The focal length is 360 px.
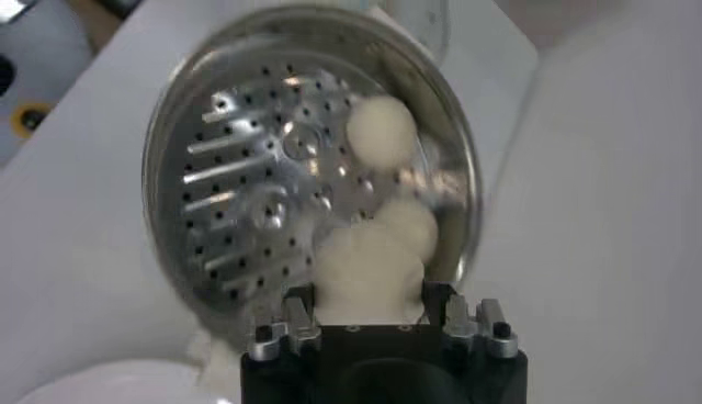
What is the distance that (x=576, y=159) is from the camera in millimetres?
568

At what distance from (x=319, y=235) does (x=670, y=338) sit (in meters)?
0.378

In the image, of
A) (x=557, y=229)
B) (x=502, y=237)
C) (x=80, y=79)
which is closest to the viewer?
(x=80, y=79)

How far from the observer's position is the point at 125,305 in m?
0.400

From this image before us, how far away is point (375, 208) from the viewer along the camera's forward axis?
0.385 meters

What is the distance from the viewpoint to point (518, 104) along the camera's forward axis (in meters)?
0.717

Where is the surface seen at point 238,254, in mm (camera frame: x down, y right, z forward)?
(40, -103, 321)

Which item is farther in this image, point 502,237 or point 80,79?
point 502,237

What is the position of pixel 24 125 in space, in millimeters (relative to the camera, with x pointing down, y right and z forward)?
(-176, -700, 761)

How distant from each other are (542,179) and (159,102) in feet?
1.892

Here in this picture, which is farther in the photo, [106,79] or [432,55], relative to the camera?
[432,55]

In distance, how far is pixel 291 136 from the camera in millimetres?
349

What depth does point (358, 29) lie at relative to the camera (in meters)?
0.319

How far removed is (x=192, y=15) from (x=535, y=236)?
0.576 m

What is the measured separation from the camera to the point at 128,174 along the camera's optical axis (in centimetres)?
41.1

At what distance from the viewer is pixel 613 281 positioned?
1.440ft

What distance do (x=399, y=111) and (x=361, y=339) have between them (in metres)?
0.258

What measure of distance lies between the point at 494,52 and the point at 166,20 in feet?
1.867

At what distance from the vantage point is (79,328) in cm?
38.0

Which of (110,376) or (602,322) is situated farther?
(602,322)

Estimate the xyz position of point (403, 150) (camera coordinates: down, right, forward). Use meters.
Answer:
(-0.059, 0.050, 0.367)

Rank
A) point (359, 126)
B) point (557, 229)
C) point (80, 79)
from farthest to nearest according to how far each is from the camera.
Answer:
point (557, 229)
point (80, 79)
point (359, 126)

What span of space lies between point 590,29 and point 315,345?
2.693 feet
